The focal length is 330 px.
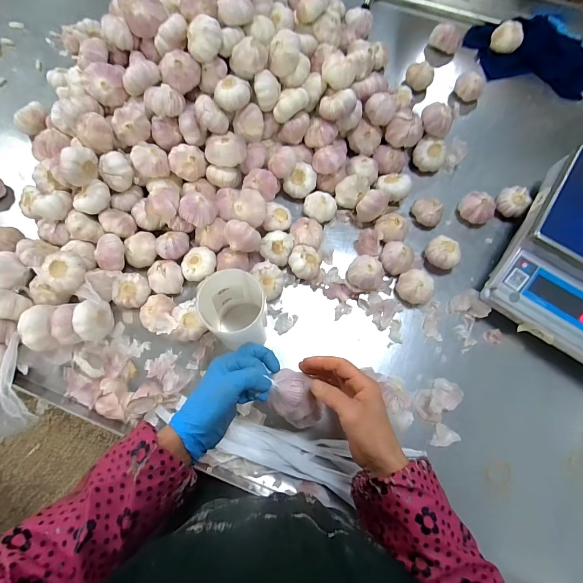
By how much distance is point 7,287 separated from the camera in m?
0.511

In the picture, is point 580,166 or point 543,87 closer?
point 580,166

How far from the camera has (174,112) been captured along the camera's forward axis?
534 millimetres

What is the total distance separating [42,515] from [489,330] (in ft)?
2.054

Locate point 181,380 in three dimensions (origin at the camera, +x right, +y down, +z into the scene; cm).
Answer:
(-17.1, 13.9, 50.5)

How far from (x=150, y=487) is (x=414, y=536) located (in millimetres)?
265

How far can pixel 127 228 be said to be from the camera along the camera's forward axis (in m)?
0.545

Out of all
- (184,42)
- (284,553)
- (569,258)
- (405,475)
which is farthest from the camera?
(184,42)

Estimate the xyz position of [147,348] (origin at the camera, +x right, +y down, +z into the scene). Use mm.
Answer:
(-232, 91, 522)

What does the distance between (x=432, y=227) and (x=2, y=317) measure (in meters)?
0.719

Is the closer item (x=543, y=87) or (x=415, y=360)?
(x=415, y=360)

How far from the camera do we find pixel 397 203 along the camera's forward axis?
62.4 cm

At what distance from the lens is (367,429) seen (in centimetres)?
34.8

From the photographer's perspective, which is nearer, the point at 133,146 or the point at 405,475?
the point at 405,475

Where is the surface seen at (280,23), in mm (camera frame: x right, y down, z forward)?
(-19, -483, 586)

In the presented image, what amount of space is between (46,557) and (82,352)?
0.948 feet

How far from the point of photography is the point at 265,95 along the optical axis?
553mm

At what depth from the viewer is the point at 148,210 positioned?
1.742ft

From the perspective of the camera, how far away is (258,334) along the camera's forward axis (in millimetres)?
529

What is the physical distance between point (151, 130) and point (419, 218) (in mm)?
493

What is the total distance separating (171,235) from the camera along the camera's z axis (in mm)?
539

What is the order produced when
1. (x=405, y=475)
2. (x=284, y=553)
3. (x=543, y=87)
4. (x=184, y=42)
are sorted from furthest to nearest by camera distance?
1. (x=543, y=87)
2. (x=184, y=42)
3. (x=405, y=475)
4. (x=284, y=553)

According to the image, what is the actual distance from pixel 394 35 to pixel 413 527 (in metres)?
0.914
